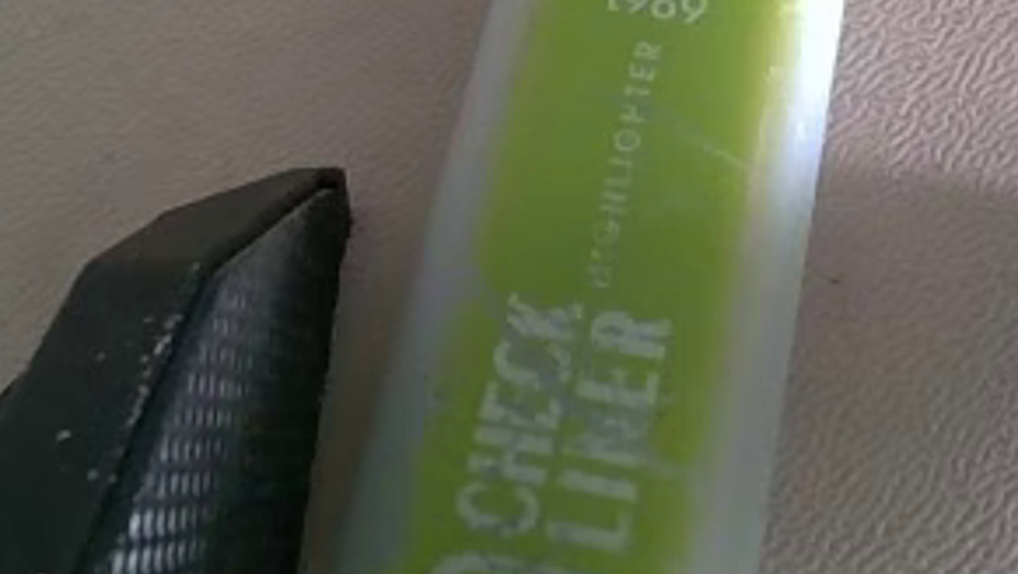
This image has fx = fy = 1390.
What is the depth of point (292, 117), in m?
0.107
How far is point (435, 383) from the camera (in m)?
0.079
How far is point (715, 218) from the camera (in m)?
0.084
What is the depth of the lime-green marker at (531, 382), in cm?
8.2
